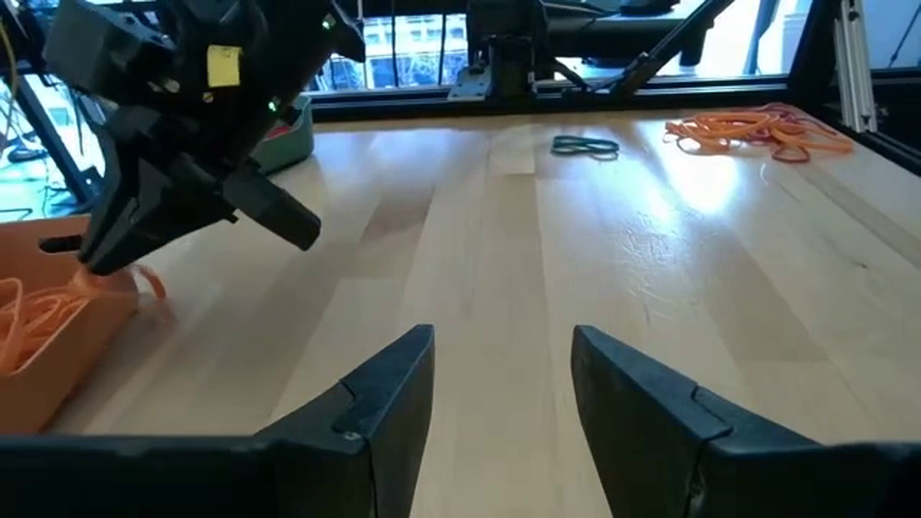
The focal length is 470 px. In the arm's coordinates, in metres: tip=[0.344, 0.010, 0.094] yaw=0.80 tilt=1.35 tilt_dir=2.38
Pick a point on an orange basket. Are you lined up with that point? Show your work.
Orange basket: pixel (36, 387)
Going straight down, the gripper lands: below the image
Error right in the image ≈ -0.213 m
Error up in the image ≈ 0.067 m
Image right, in the arm's axes = (cos(yaw), sin(yaw)) = (cos(0.80), sin(0.80)) = (0.697, 0.717)
Image up, in the arm's axes = (-sin(yaw), cos(yaw)) = (-0.717, 0.697)
Move = error right * image right + error up * image up = -0.213 * (0.697, 0.717) + 0.067 * (-0.717, 0.697) = (-0.196, -0.106) m
Target = tip + move = (0.344, 0.010) + (-0.196, -0.106) = (0.148, -0.096) m
Length of the move = sqrt((-0.196)^2 + (-0.106)^2) = 0.223 m
Lined up (within 0.02 m)? 0.223 >= 0.02, so no
